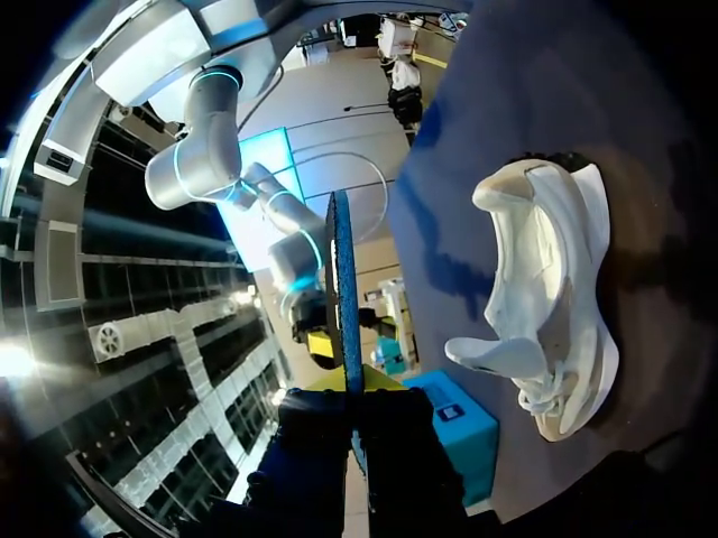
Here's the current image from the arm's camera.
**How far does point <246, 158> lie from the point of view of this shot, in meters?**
Point <246, 158> sits about 1.369 m away.

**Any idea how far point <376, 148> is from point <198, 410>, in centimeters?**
They're about 472.3 cm apart.

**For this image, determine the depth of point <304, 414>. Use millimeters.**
Somewhere near 68 mm.

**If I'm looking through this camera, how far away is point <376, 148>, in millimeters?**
Roughly 2109 mm.

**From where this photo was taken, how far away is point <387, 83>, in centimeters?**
Depth: 197.7 cm.

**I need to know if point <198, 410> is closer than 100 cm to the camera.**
no

